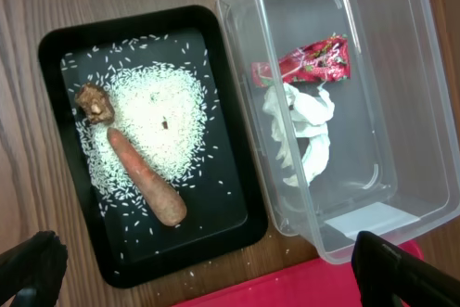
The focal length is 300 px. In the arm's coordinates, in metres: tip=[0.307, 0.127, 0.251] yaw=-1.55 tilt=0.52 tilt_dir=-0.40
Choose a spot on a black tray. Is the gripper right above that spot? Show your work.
Black tray: pixel (223, 223)
Where the gripper would land: (157, 173)
Error right in the image ≈ 0.083 m
Error up in the image ≈ -0.065 m
Image right, in the arm's axes = (cos(yaw), sin(yaw)) = (cos(-1.55), sin(-1.55)) = (0.021, -1.000)
Image up, in the arm's axes = (-sin(yaw), cos(yaw)) = (1.000, 0.021)
Move = error right × image right + error up × image up = 0.083 × (0.021, -1.000) + (-0.065) × (1.000, 0.021) = (-0.063, -0.084) m
Target = tip + move = (0.307, 0.127) + (-0.063, -0.084) = (0.244, 0.043) m
Distance to move = √((-0.063)² + (-0.084)²) = 0.105 m
Lined up (within 0.02 m)? 0.105 ≥ 0.02, so no
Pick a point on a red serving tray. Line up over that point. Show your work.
Red serving tray: pixel (316, 284)
Where the gripper would land: (157, 173)
Error right in the image ≈ 0.211 m
Error up in the image ≈ -0.152 m
Image right, in the arm's axes = (cos(yaw), sin(yaw)) = (cos(-1.55), sin(-1.55)) = (0.021, -1.000)
Image up, in the arm's axes = (-sin(yaw), cos(yaw)) = (1.000, 0.021)
Move = error right × image right + error up × image up = 0.211 × (0.021, -1.000) + (-0.152) × (1.000, 0.021) = (-0.148, -0.214) m
Target = tip + move = (0.307, 0.127) + (-0.148, -0.214) = (0.159, -0.087) m
Distance to move = √((-0.148)² + (-0.214)²) = 0.260 m
Already lined up (within 0.02 m)? 0.260 ≥ 0.02, so no
